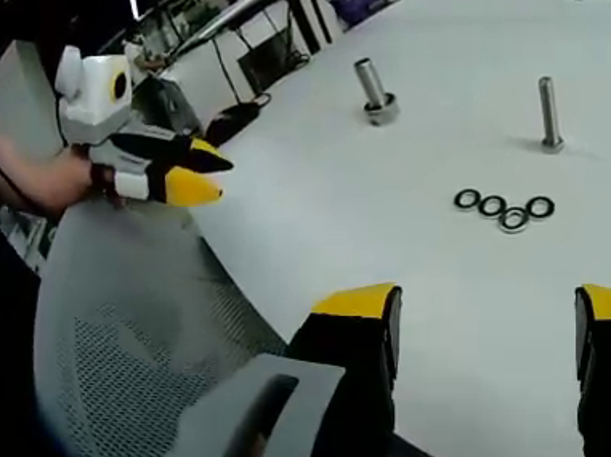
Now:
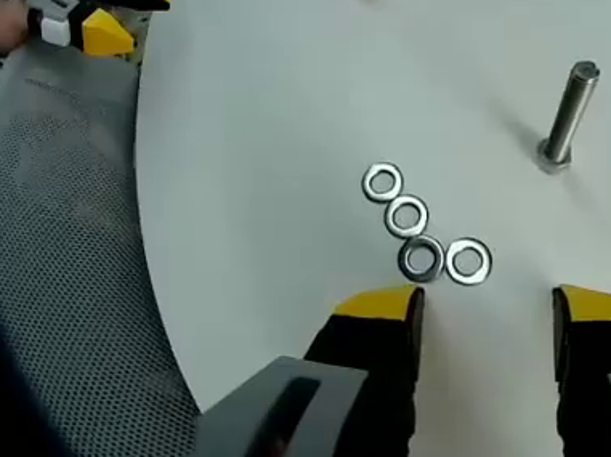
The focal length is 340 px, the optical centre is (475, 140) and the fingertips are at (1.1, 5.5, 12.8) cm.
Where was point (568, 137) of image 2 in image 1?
[554, 124]
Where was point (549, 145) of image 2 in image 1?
[547, 137]
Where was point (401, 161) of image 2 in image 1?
[469, 183]
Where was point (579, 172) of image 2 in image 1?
[573, 145]
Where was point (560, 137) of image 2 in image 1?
[549, 126]
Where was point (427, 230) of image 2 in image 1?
[507, 204]
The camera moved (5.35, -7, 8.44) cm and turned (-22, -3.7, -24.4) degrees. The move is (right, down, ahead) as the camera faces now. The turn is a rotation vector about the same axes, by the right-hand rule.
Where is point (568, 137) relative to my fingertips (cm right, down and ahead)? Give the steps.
In image 1: (554, 124)
Lens distortion: small
Without the rotation = (554, 124) rotated by (22, 3.7, 24.4) degrees = (613, 31)
Parallax in y = 31 − 137 = -106 px
Pixels from centre = 31 − 140 = -109 px
Depth = (focal length × move down − pixels from centre × move ahead) / parallax = (340 × (-7) − (-109) × 8.44) / (-106) = (-2380 − (-919.96)) / (-106) = -1460.04 / (-106) = 13.8 cm
Right of the camera = (x − centre x) × depth / focal length = (568 − 475) × 13.8 / 340 = 3.8 cm
Down from the camera = (y − centre y) × depth / focal length = (137 − 140) × 13.8 / 340 = -0.1 cm
From the fingertips = (right, down, depth) − fingertips = (3.8, -0.1, 13.8) − (1.1, 5.5, 12.8) = (2.7, -5.6, 1.0) cm
Would closing now pinch that exact spot? no
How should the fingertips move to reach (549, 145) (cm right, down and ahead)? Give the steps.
In image 1: (547, 137)
Lens distortion: small
Without the rotation = (547, 137) rotated by (22, 3.7, 24.4) degrees = (599, 41)
Parallax in y = 41 − 145 = -104 px
Pixels from centre = 41 − 140 = -99 px
Depth = (focal length × move down − pixels from centre × move ahead) / parallax = (340 × (-7) − (-99) × 8.44) / (-104) = (-2380 − (-835.56)) / (-104) = -1544.44 / (-104) = 14.9 cm
Right of the camera = (x − centre x) × depth / focal length = (549 − 475) × 14.9 / 340 = 3.2 cm
Down from the camera = (y − centre y) × depth / focal length = (145 − 140) × 14.9 / 340 = 0.2 cm
From the fingertips = (right, down, depth) − fingertips = (3.2, 0.2, 14.9) − (1.1, 5.5, 12.8) = (2.1, -5.3, 2.1) cm
Would closing now pinch that exact spot? no
